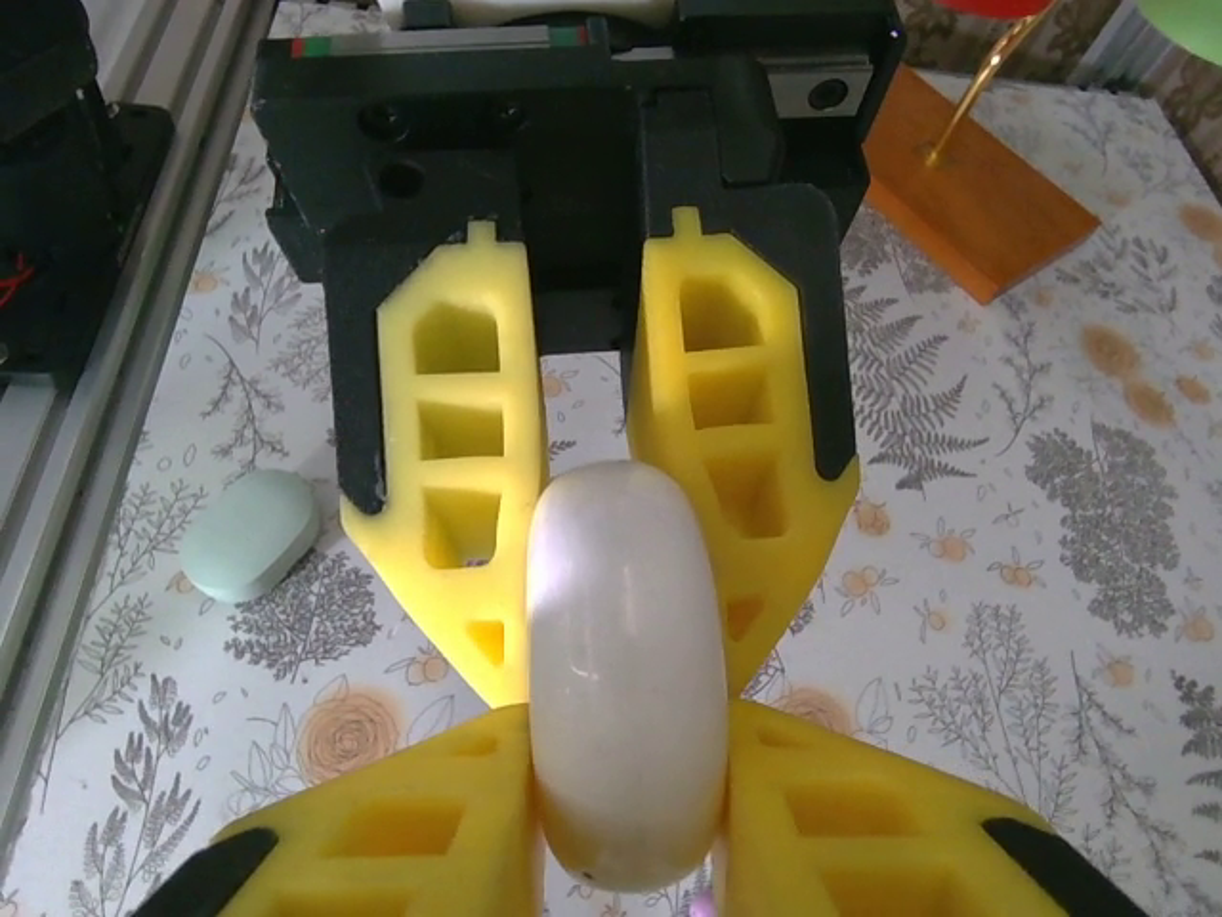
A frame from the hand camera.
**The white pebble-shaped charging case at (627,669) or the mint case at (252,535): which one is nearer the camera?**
the white pebble-shaped charging case

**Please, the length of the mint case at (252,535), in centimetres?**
6.1 centimetres

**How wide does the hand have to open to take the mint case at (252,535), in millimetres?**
43 millimetres

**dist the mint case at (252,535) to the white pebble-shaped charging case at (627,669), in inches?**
11.1 inches

